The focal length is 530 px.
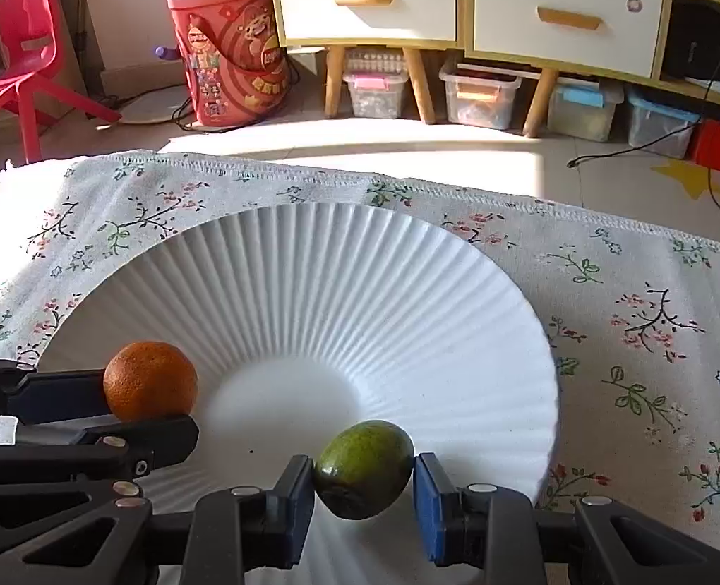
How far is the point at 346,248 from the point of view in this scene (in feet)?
0.835

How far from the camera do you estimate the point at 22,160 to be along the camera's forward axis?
4.147 feet

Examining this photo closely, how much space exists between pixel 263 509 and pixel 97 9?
1.783 metres

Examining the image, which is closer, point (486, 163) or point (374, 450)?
point (374, 450)

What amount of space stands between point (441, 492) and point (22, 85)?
1.357 m

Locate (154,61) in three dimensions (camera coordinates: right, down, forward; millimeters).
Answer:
(-634, -735, 1439)

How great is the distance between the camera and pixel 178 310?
0.796ft

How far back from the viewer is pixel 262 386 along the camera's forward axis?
228 millimetres

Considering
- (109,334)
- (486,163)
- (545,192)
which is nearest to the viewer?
(109,334)

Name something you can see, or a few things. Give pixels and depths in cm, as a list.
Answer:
- mandarin (150, 380): 17.5 cm
- green fruit (365, 468): 13.3 cm
- red chair (21, 57): 117.6 cm

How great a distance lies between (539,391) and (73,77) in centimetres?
175.6

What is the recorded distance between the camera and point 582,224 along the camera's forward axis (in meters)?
0.314

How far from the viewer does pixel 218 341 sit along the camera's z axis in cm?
23.9

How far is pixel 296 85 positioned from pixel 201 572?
4.585 ft

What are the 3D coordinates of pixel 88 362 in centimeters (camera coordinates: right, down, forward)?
(-12.2, 2.9, 21.2)

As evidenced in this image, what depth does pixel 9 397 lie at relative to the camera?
0.488 ft

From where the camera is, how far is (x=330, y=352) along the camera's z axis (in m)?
0.236

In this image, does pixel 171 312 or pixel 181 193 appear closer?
pixel 171 312
